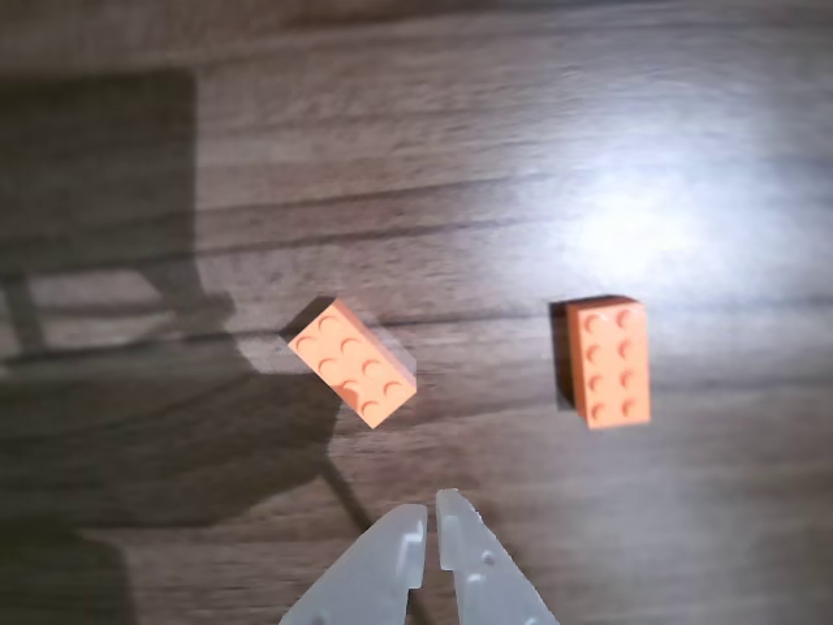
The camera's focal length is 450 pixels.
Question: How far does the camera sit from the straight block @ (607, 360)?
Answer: 11.3 centimetres.

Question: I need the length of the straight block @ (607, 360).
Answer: 3.3 centimetres.

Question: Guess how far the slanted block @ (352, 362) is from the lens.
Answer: 11.5 centimetres.

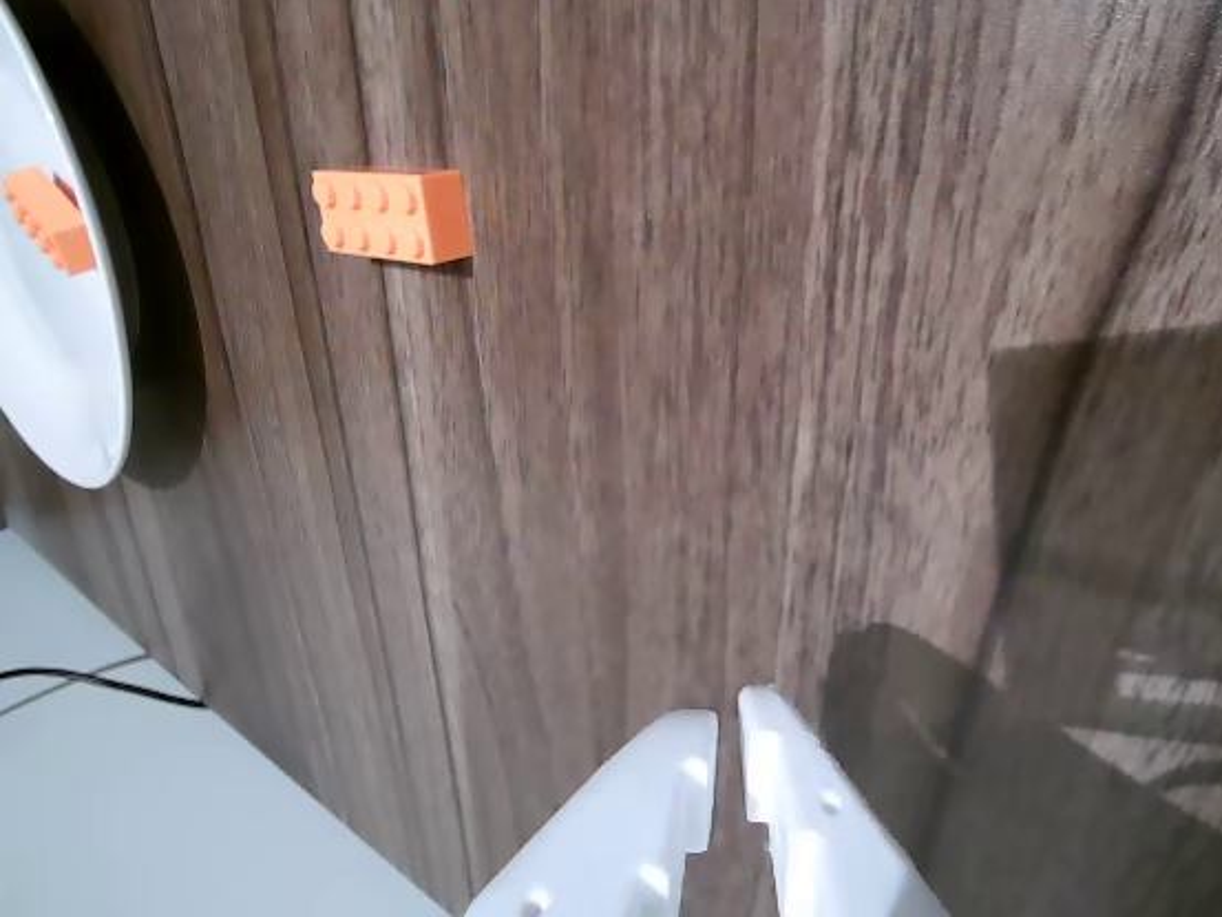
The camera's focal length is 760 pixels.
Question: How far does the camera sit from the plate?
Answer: 31.5 centimetres.

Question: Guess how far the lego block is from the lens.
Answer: 15.2 centimetres.

